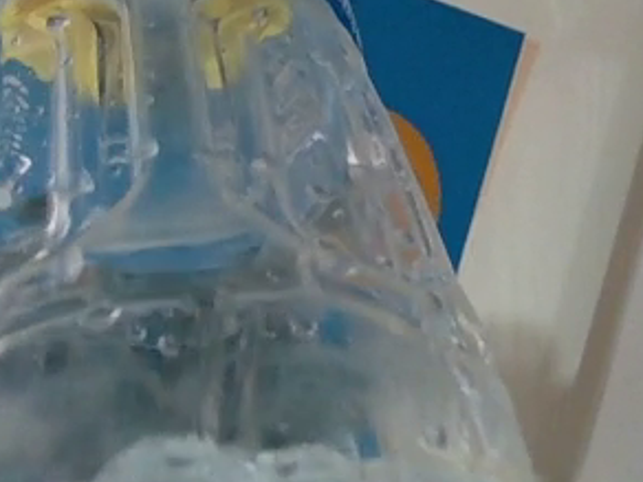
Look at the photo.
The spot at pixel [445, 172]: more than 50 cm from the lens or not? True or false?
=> True.
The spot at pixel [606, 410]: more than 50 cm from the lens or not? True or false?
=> True.
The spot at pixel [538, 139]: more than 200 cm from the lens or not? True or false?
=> False.
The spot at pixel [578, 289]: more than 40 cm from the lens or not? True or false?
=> True.
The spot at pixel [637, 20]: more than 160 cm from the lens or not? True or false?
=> False.
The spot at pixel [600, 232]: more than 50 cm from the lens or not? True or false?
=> True.
